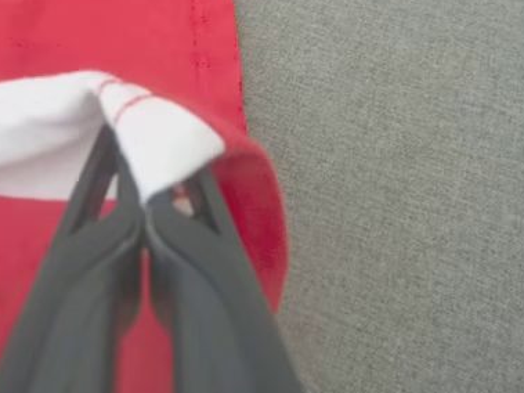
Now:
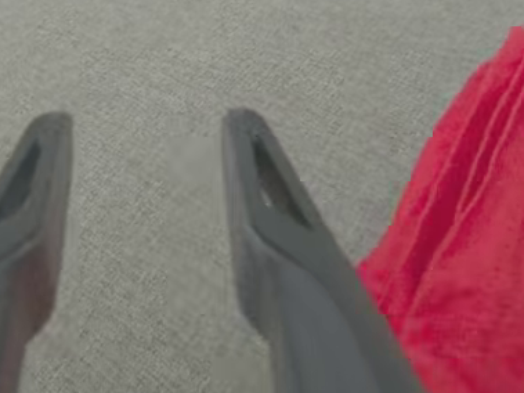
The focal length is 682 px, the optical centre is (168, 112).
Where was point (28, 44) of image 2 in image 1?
out of view
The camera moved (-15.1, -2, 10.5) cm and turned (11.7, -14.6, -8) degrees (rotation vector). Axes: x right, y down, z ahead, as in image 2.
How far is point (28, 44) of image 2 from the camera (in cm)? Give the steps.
Same point in image 1: out of view, so can't triangulate
Estimated depth ≈ 33.6 cm
